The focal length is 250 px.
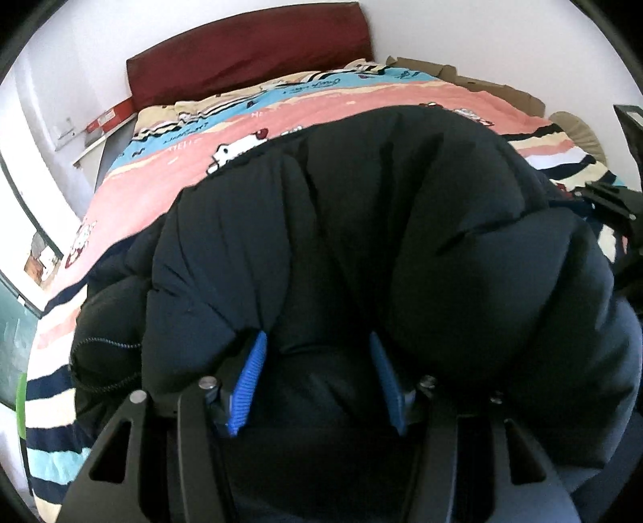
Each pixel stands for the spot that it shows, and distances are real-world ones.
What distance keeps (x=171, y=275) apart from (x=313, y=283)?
71 mm

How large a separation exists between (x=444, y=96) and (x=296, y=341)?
966 mm

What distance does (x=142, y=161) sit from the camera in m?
0.61

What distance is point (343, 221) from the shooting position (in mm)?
114

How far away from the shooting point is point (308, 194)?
12.4 cm

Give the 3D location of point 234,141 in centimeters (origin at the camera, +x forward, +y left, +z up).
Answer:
(50.5, 19.9, 31.3)

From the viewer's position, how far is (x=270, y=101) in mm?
755

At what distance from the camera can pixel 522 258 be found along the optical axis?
0.06 meters

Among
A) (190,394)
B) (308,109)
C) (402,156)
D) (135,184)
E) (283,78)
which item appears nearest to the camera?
(190,394)

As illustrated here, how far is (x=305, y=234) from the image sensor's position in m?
0.12

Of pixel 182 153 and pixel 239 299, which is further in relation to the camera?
pixel 182 153

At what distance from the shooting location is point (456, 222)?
7.7 cm

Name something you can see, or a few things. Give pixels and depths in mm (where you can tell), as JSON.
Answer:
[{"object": "bed", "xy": [161, 177], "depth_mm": 449}, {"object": "dark navy padded jacket", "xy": [402, 225]}]

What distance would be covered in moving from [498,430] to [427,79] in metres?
1.24

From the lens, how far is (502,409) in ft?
0.17

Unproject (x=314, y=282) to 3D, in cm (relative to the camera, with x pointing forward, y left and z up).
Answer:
(11.6, 0.2, -0.5)

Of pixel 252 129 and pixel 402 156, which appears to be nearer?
pixel 402 156

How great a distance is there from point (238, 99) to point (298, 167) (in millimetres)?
1142
